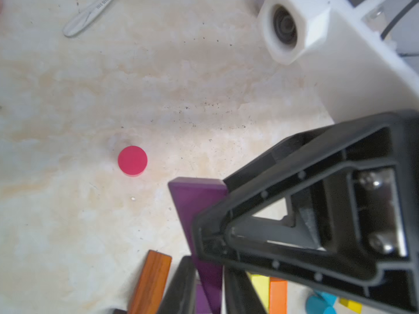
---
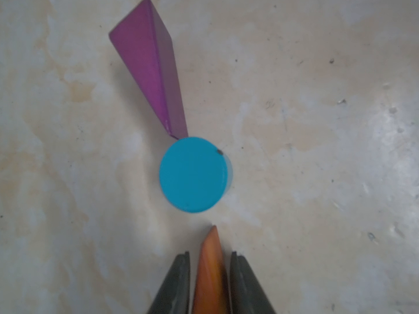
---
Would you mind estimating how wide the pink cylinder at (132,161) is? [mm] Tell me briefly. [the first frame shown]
31 millimetres wide.
